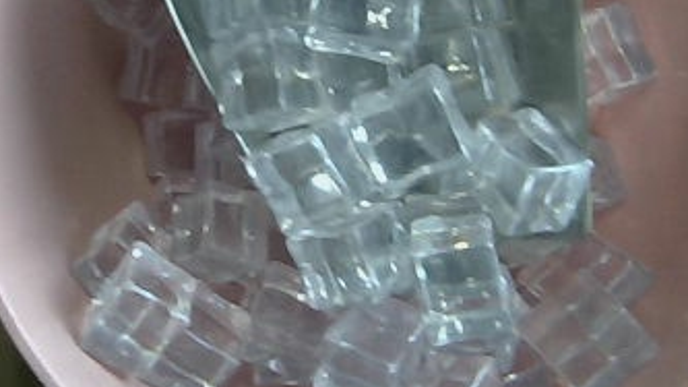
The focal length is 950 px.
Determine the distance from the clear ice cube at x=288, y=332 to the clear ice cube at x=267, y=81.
2.7 inches
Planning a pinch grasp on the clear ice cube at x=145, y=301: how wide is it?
0.9 inches
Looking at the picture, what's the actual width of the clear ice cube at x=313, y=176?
1.0 inches
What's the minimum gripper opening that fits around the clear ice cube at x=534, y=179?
1.0 inches
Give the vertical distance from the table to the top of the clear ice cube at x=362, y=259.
3.5 inches
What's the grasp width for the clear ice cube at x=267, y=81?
1.0 inches
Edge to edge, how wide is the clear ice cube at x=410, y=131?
1.0 inches
